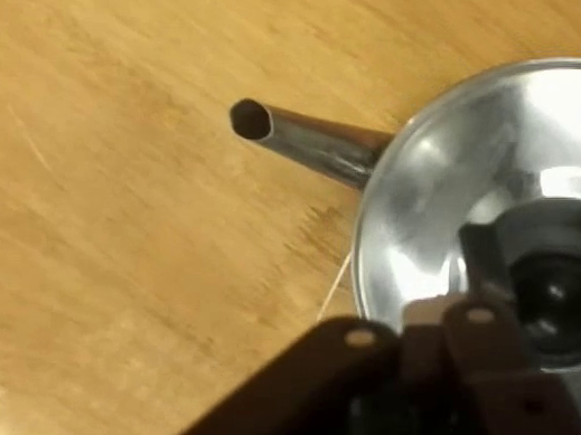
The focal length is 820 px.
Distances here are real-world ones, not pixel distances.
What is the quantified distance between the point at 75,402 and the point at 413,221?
239mm

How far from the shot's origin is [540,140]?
0.564ft

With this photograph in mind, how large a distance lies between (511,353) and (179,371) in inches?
10.30

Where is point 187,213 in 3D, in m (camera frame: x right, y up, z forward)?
(-0.040, 0.002, 0.339)

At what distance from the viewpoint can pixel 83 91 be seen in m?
0.34

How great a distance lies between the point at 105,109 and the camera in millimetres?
337

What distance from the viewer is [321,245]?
32.8 centimetres

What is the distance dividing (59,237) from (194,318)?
0.211 feet

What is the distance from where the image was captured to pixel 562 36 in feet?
0.93

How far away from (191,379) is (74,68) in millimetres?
135

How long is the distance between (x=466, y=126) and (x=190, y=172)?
0.573ft

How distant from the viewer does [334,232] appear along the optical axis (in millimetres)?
325

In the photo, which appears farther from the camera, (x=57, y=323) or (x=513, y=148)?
(x=57, y=323)

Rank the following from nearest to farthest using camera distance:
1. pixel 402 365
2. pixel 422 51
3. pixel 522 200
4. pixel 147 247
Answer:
pixel 402 365, pixel 522 200, pixel 422 51, pixel 147 247

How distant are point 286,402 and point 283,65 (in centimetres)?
22.3

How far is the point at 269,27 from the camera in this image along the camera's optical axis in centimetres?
31.1

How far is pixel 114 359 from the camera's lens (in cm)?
36.5

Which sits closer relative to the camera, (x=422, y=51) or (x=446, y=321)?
(x=446, y=321)

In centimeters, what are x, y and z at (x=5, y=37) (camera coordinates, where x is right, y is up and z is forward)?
(-11.0, 7.1, 34.0)

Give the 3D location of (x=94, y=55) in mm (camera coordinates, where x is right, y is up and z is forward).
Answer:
(-74, 63, 332)

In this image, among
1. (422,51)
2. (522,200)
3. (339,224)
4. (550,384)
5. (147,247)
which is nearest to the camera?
(550,384)

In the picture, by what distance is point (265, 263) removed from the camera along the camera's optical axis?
0.34 metres

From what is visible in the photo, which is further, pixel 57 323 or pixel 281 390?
pixel 57 323
